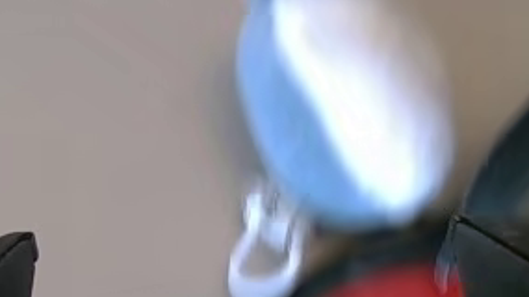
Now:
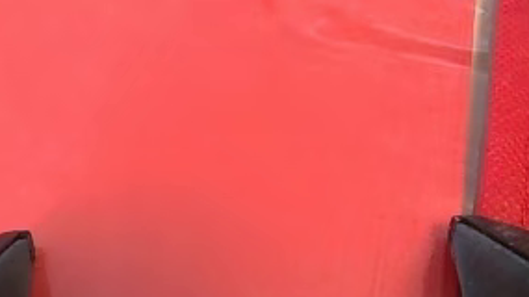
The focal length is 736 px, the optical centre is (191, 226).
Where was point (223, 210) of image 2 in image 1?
out of view
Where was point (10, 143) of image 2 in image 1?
out of view
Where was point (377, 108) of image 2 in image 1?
out of view
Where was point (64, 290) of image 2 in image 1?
out of view
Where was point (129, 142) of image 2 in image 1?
out of view
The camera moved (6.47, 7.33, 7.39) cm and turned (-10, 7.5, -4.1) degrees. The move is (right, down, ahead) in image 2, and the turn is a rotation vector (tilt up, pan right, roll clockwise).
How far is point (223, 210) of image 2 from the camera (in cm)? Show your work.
Same point in image 1: out of view, so can't triangulate
Estimated depth: about 13.0 cm
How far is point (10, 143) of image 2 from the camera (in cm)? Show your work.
Same point in image 1: out of view, so can't triangulate
Estimated depth: about 13.3 cm
